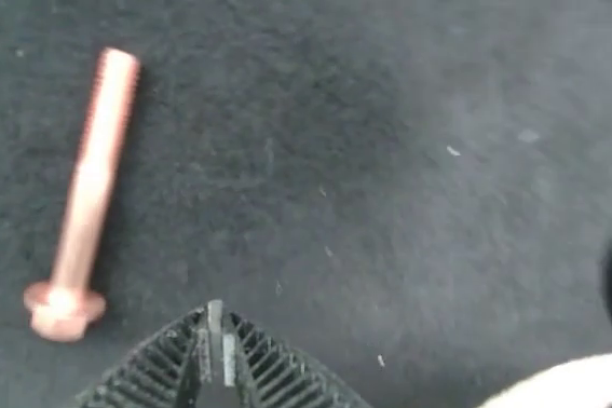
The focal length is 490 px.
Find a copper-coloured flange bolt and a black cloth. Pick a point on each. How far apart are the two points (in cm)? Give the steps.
Copper-coloured flange bolt: at (80, 205), depth ≈ 12.7 cm
Black cloth: at (413, 163), depth ≈ 13.6 cm
Offset across the image ≈ 9.0 cm
Depth offset = 13.6 - 12.7 = 0.9 cm
Straight-line distance = √(offset across the image² + depth offset²) = √(9.0² + 0.9²) = 9.0 cm
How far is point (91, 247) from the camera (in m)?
0.133
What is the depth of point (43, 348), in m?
0.146
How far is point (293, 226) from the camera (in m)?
0.138
